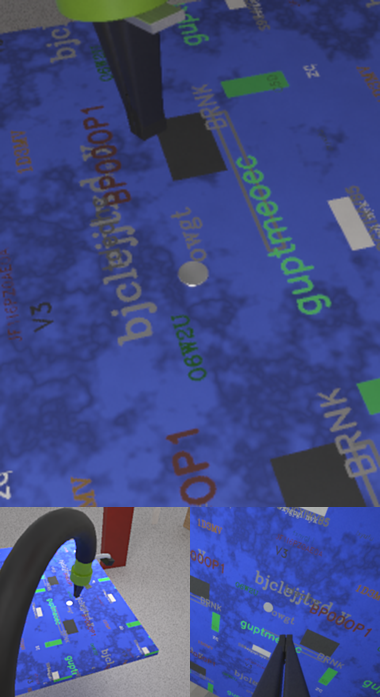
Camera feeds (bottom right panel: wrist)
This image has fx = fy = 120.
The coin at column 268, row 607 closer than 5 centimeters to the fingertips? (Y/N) N
